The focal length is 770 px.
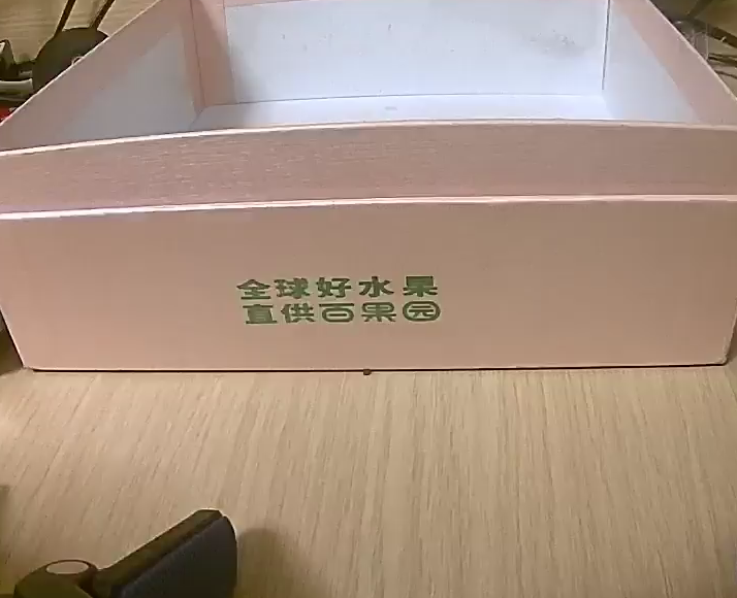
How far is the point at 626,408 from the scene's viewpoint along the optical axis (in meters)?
0.195

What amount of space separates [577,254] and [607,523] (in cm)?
6.4

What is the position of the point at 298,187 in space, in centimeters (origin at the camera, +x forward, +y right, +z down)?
(18.0, -1.7, -2.6)

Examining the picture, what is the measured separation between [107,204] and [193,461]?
0.070 m

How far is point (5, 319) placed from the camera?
0.222 m

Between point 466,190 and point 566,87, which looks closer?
point 466,190

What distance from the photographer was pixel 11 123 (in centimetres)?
21.1

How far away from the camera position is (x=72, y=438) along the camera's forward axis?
210 millimetres

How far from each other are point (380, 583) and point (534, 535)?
3.7 centimetres

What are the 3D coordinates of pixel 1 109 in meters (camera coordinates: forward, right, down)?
(0.395, -0.210, -0.108)

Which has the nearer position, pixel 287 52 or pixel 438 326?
pixel 438 326

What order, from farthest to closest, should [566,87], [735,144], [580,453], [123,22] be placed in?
[123,22], [566,87], [580,453], [735,144]

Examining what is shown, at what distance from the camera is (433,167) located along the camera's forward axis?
17.3 cm

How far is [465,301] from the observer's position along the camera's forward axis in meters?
0.192

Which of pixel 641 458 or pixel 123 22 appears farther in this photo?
pixel 123 22

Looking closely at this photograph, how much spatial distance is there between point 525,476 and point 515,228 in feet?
0.198

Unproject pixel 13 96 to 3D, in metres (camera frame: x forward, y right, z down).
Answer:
(0.401, -0.206, -0.116)

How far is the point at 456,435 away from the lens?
0.642ft

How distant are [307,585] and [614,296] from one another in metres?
0.102

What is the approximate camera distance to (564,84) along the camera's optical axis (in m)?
0.344

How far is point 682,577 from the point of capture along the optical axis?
0.153 m

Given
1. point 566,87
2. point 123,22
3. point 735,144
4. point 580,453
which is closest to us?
point 735,144

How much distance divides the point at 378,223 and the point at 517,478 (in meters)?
0.070
